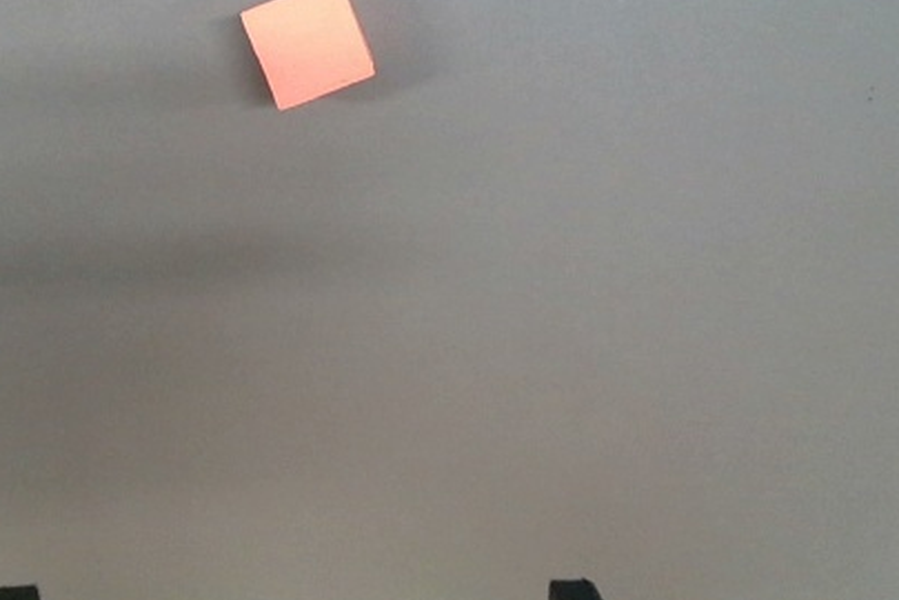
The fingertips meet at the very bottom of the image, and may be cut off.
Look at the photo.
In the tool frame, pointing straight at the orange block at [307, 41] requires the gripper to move up.
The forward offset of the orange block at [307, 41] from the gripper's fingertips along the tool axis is 357 mm.
